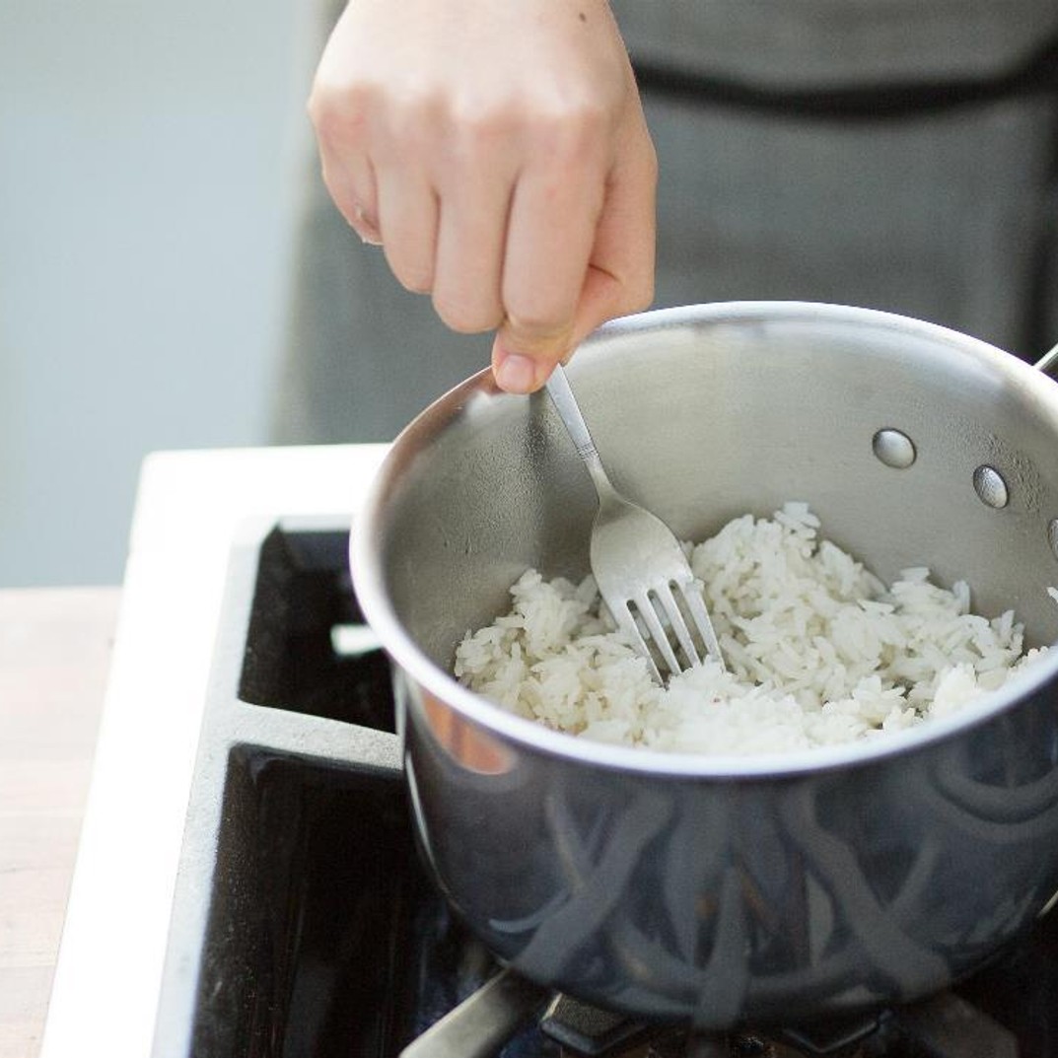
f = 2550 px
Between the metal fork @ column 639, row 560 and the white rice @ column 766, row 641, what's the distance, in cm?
4.3 cm
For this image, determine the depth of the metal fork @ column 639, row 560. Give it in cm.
72.2 cm
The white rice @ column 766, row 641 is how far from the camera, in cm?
71.7 cm
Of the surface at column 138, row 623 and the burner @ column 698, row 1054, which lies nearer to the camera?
the burner @ column 698, row 1054
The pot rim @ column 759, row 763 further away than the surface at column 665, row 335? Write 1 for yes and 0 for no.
0
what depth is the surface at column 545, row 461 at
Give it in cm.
71.2 cm
